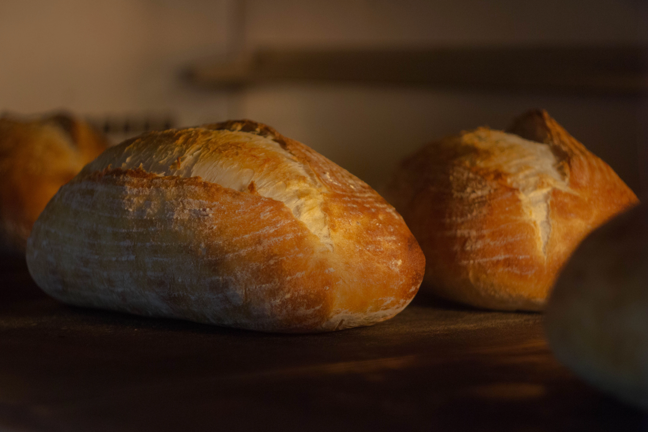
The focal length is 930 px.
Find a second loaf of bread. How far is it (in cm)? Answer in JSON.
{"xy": [225, 234], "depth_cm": 52.3}
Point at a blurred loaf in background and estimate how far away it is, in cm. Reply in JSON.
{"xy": [505, 209], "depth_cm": 59.2}
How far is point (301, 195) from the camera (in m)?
0.538
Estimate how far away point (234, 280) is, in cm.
51.9
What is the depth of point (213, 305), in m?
0.529
